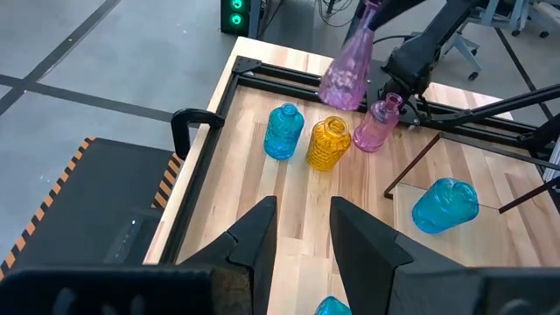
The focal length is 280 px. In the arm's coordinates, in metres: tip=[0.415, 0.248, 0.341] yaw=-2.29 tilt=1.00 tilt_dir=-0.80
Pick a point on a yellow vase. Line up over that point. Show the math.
Yellow vase: pixel (331, 139)
Spot straight below the gripper: below the picture
Offset right in the picture ≈ 0.106 m
Offset up in the picture ≈ 0.272 m
Picture right, in the arm's axes = (cos(yaw), sin(yaw)) = (cos(-2.29), sin(-2.29)) = (-0.659, -0.752)
Picture up, in the arm's axes = (-sin(yaw), cos(yaw)) = (0.752, -0.659)
Move = offset right * picture right + offset up * picture up = 0.106 * (-0.659, -0.752) + 0.272 * (0.752, -0.659) = (0.135, -0.259) m
New position = tip + move = (0.415, 0.248) + (0.135, -0.259) = (0.550, -0.011) m
Distance to move = sqrt(0.135^2 + (-0.259)^2) = 0.292 m
Lined up before the move (within 0.02 m)? 0.292 >= 0.02, so no
